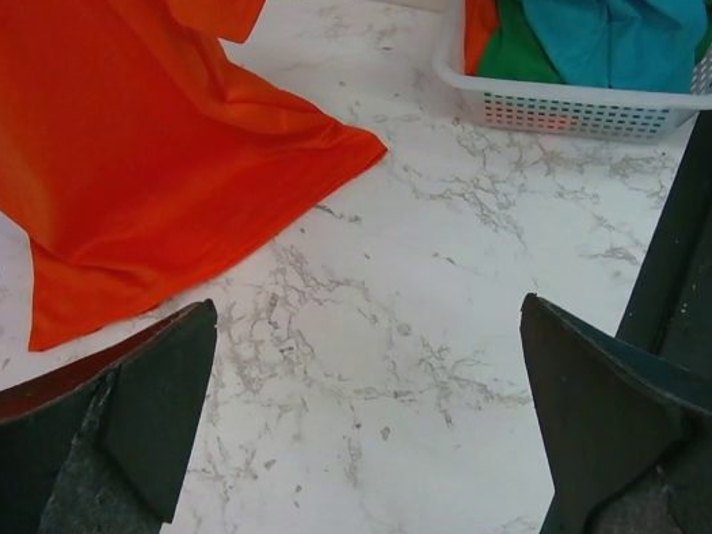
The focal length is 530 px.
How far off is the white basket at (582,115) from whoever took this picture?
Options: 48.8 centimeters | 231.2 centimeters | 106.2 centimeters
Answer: 48.8 centimeters
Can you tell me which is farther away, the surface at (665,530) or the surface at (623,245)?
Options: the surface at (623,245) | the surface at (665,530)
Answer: the surface at (623,245)
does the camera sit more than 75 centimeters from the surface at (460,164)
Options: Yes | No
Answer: No
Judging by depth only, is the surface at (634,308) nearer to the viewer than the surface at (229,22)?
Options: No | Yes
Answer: No
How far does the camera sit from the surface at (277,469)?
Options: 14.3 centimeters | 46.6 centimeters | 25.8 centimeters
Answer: 46.6 centimeters
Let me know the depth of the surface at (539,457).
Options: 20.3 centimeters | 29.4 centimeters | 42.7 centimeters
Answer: 42.7 centimeters
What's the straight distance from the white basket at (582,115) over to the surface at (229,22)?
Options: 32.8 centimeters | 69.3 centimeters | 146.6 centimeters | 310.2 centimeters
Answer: 32.8 centimeters
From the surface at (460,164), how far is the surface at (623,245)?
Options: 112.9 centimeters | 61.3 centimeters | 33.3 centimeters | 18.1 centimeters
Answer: 18.1 centimeters
